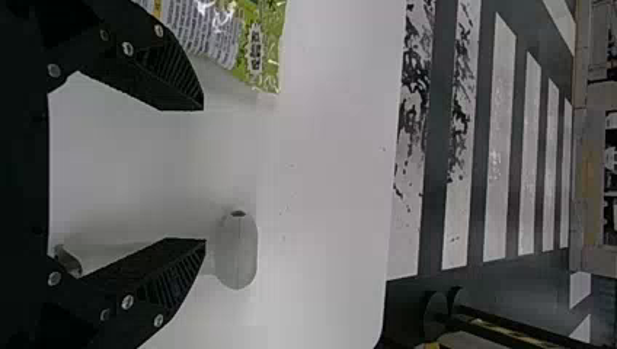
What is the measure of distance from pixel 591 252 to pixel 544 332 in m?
4.167

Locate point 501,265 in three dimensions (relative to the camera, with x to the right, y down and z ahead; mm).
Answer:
(1770, 871, 2956)

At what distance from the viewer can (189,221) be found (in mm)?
306

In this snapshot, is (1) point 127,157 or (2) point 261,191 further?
(2) point 261,191

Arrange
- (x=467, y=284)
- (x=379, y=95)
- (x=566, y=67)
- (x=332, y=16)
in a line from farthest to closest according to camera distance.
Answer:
(x=566, y=67) → (x=467, y=284) → (x=379, y=95) → (x=332, y=16)

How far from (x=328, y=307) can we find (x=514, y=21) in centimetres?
379.1

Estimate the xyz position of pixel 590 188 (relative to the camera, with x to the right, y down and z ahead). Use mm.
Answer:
(4766, 262, 5399)

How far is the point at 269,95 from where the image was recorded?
1.202ft

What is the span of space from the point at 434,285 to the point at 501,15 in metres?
2.541

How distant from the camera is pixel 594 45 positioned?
519.0 centimetres

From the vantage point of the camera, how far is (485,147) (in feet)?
8.778

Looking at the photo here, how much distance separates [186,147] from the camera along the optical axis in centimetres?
30.4

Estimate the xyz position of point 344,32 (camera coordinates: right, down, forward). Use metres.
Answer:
(0.044, -0.200, 0.448)

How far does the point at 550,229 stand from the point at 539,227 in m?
0.582

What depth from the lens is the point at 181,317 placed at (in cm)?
30.3

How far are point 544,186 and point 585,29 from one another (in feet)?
10.145

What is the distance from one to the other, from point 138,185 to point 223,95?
121 millimetres

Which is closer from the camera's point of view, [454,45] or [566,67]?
[454,45]

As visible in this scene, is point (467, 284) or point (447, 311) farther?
point (467, 284)

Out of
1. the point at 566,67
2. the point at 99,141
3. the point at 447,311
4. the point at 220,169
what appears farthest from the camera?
the point at 566,67

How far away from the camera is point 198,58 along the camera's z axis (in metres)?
0.310

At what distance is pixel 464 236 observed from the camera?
242.9cm

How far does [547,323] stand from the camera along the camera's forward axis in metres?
4.082
